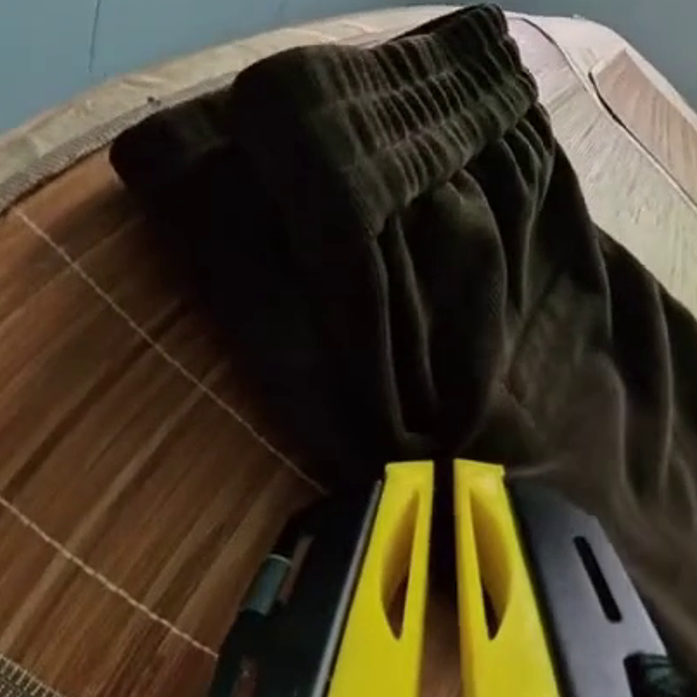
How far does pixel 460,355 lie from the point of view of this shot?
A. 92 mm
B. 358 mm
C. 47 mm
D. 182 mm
D
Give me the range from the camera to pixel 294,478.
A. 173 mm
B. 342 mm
A
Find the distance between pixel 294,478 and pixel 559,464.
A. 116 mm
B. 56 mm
A
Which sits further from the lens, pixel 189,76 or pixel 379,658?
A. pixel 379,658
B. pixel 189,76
B
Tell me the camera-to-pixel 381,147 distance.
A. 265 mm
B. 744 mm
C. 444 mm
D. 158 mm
D
